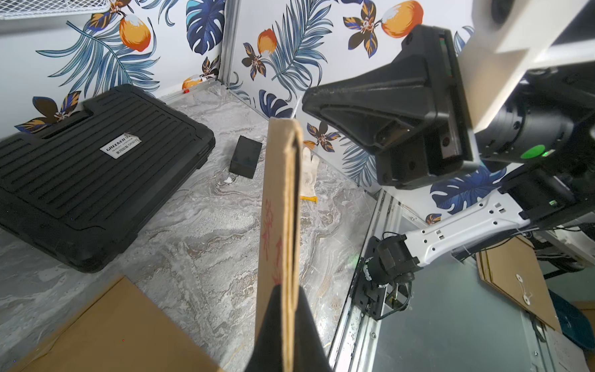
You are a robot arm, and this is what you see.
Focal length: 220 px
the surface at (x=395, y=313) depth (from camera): 56.6 centimetres
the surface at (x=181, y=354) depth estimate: 37.7 centimetres
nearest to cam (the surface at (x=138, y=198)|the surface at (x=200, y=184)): the surface at (x=138, y=198)
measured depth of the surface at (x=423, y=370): 51.6 centimetres
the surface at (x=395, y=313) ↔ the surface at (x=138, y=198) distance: 61.6 centimetres
